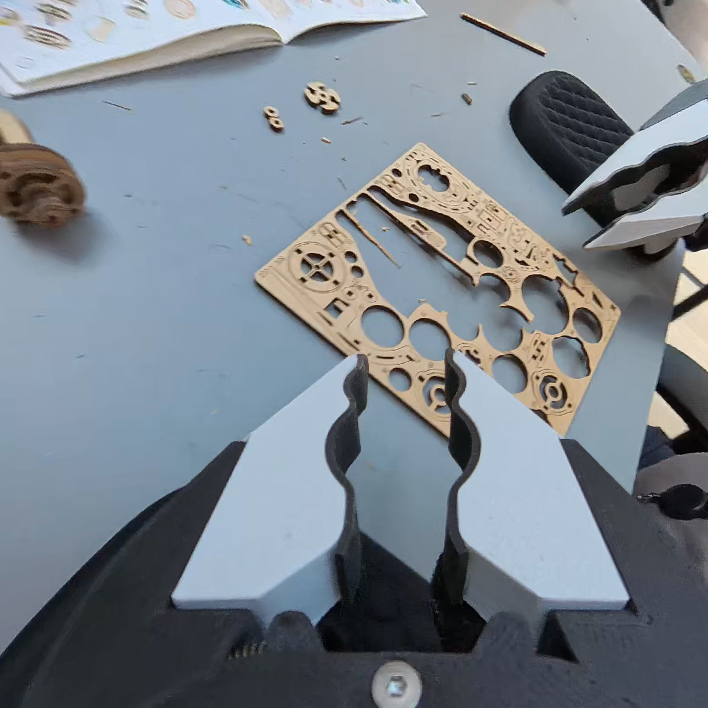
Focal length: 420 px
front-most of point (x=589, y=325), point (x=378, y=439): Point (x=378, y=439)
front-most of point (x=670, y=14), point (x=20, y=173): Point (x=20, y=173)
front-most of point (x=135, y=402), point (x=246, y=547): Point (x=246, y=547)
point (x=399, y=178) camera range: 276 millimeters
